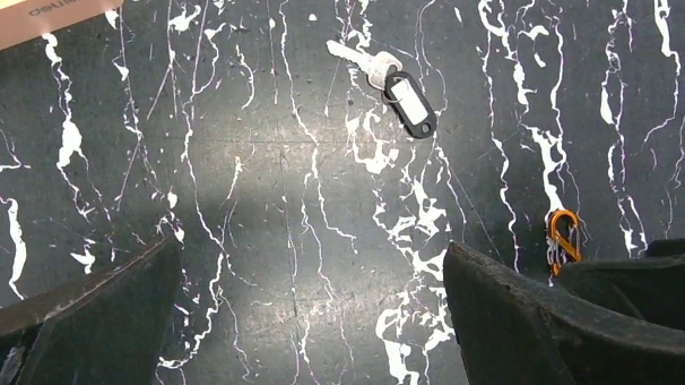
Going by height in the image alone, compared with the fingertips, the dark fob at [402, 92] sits higher.
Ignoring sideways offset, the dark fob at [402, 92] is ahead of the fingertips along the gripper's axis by 16 cm.
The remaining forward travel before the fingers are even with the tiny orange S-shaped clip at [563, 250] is 9 cm.
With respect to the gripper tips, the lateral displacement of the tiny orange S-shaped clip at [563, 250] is 18 cm to the right.
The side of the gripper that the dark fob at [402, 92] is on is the right.
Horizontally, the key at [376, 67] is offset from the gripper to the right.
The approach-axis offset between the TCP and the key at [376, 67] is 17 cm.
